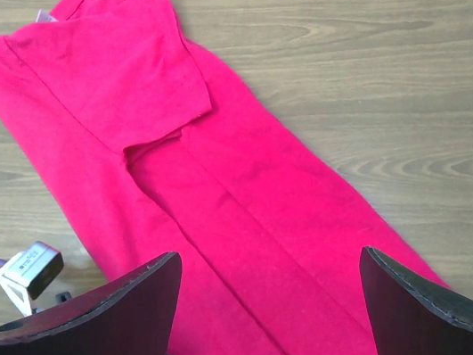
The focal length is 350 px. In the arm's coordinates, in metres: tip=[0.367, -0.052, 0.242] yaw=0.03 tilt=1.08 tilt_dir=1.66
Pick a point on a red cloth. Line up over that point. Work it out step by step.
Red cloth: at (159, 156)
Spot straight below the gripper: (298, 271)
Gap right in the picture ≈ -0.149 m
Gap up in the picture ≈ 0.125 m
Picture right, in the arm's axes = (cos(yaw), sin(yaw)) = (cos(0.03), sin(0.03)) = (1.000, 0.030)
Picture up, in the arm's axes = (-sin(yaw), cos(yaw)) = (-0.030, 1.000)
Move = gap right * picture right + gap up * picture up = -0.149 * (1.000, 0.030) + 0.125 * (-0.030, 1.000) = (-0.153, 0.121) m
New position = tip + move = (0.367, -0.052) + (-0.153, 0.121) = (0.214, 0.069) m
Length of the move = sqrt((-0.153)^2 + 0.121^2) = 0.195 m
Lined up already (within 0.02 m)? 0.195 >= 0.02, so no
